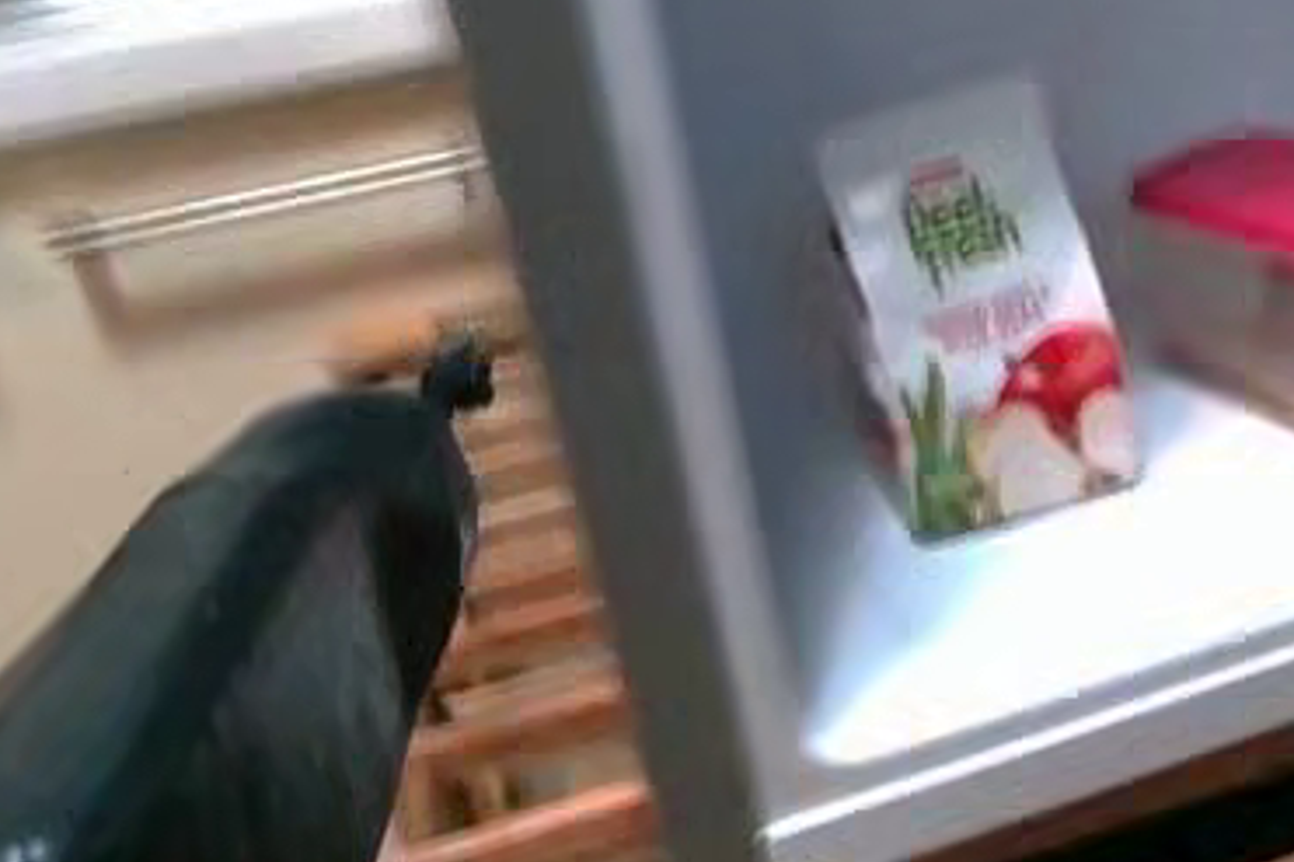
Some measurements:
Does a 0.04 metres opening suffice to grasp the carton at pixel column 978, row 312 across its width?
Nope.
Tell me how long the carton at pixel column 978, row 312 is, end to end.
0.126 metres.
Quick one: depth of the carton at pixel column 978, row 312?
0.404 metres.
